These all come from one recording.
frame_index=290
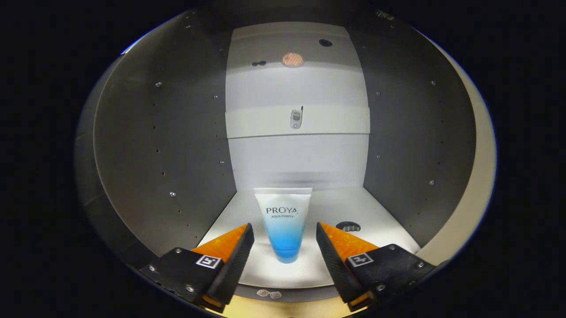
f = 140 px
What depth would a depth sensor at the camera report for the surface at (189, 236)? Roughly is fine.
0.15 m
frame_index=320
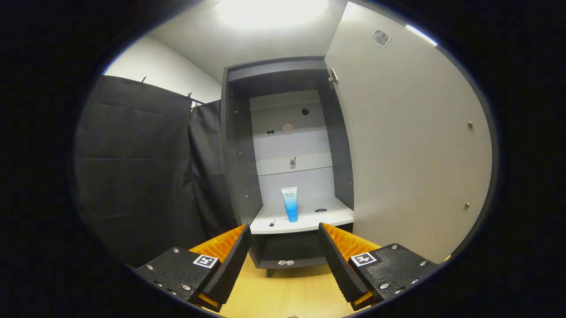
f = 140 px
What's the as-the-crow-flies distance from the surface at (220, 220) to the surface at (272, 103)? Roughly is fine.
0.94 m
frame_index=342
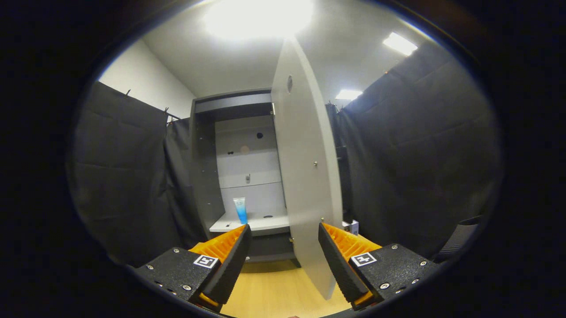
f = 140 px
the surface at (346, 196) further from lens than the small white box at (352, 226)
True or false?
true
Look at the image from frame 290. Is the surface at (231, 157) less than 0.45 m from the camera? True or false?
true
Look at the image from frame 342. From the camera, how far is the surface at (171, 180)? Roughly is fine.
0.85 m
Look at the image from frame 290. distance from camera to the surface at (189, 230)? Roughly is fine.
0.16 m
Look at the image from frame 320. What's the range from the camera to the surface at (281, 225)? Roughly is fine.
0.38 m
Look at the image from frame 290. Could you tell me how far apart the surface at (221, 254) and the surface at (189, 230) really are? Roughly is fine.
0.15 m
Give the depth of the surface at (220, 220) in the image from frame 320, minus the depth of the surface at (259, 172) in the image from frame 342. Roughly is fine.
0.12 m
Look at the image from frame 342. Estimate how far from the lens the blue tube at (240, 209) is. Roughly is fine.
0.55 m
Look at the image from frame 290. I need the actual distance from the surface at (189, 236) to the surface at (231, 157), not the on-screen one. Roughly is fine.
0.25 m
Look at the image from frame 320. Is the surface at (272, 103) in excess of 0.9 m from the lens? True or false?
false
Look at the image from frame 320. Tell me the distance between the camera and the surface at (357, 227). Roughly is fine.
0.34 m
